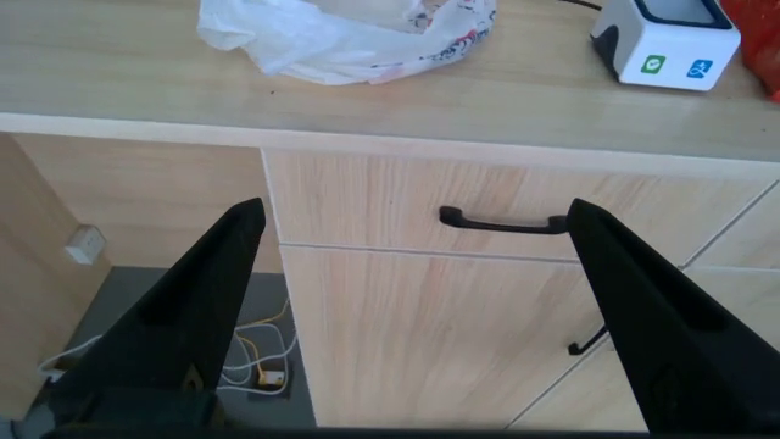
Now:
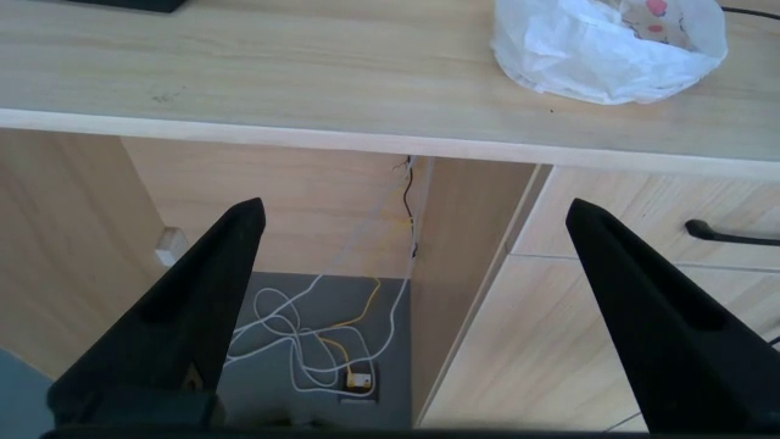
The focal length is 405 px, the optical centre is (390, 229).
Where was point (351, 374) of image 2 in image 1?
[263, 372]
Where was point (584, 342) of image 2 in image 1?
[422, 336]
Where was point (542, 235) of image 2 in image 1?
[300, 224]
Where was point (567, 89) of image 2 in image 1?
[293, 71]
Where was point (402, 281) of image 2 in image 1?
hidden
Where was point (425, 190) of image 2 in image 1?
hidden
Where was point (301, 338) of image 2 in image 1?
hidden
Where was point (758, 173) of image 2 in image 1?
[476, 155]
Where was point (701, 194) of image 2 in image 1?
[433, 178]
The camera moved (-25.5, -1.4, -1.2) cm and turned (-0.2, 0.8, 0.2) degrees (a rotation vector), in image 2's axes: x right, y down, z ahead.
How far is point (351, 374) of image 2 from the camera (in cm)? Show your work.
Match in image 1: (263, 372)
Lens distortion: small
Without the rotation = (263, 372) rotated by (0.2, -0.8, -0.2) degrees = (257, 372)
Disparity in x = 257 - 351 = -94 px
Pixels from centre = 257 - 390 = -133 px
Depth = (focal length · move right - pixels from centre · move ahead) / disparity = (405 · (-25.5) - (-133) · (-1.2)) / (-94) = (-10327.5 - 159.6) / (-94) = -10487.1 / (-94) = 111.6 cm
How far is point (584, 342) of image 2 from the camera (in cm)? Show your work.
Match in image 1: (422, 336)
Lens distortion: small
Without the rotation = (422, 336) rotated by (0.2, -0.8, -0.2) degrees = (417, 334)
Disparity in x = 417 - 584 = -167 px
Pixels from centre = 417 - 390 = 27 px
Depth = (focal length · move right - pixels from centre · move ahead) / disparity = (405 · (-25.5) - 27 · (-1.2)) / (-167) = (-10327.5 - (-32.4)) / (-167) = -10295.1 / (-167) = 61.6 cm
